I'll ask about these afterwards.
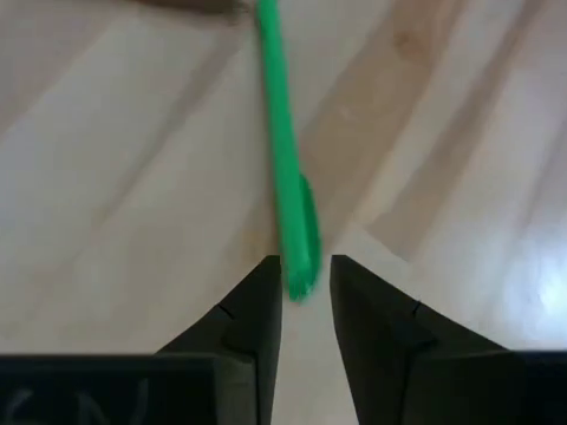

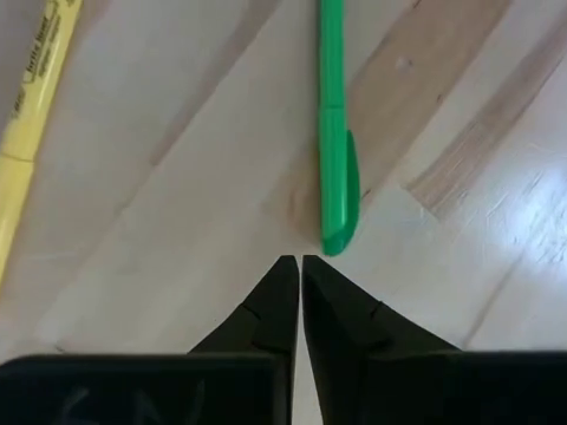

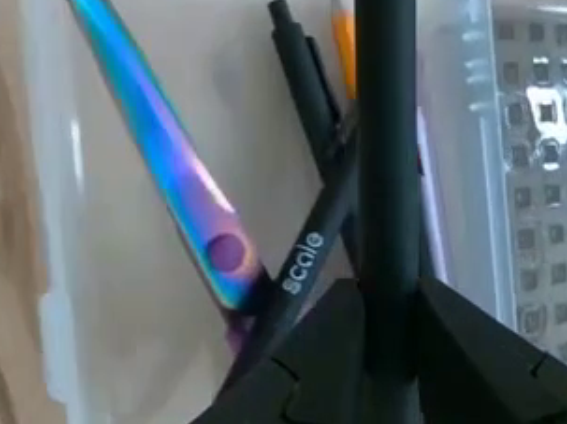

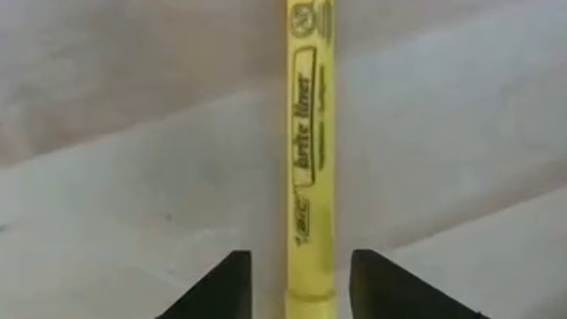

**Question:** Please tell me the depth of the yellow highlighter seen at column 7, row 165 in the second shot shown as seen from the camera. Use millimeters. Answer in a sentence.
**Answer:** The yellow highlighter seen at column 7, row 165 in the second shot shown sits about 126 mm away.

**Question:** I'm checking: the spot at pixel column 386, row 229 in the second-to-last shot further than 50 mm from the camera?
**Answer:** Yes.

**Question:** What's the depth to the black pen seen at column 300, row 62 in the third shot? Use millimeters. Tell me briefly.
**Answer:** 190 mm or so.

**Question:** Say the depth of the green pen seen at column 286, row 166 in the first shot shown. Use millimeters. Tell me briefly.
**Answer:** About 170 mm from the camera.

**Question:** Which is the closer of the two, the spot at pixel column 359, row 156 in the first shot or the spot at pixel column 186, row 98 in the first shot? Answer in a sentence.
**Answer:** It looks like the spot at pixel column 186, row 98 in the first shot is nearer.

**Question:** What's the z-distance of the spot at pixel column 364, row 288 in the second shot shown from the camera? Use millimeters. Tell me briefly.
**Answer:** Looks like 190 mm.

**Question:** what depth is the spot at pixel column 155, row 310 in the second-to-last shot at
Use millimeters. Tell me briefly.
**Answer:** About 184 mm.

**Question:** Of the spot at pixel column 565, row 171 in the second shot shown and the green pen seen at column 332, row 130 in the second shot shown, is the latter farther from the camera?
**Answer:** No.

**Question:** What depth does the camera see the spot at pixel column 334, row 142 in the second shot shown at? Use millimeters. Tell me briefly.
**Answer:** 165 mm or so.

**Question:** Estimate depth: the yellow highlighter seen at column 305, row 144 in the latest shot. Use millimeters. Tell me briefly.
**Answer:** Around 106 mm.

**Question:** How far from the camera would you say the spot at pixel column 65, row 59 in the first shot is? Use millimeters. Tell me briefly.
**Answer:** Maybe 145 mm.

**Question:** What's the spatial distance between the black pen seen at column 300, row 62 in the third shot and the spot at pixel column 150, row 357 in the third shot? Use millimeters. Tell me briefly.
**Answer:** About 100 mm, straight-line.

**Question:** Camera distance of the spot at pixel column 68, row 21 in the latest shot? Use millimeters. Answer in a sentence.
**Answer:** It's 101 mm away.

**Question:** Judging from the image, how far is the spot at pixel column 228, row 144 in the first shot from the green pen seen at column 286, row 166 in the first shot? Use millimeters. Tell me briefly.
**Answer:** Just about 27 mm.

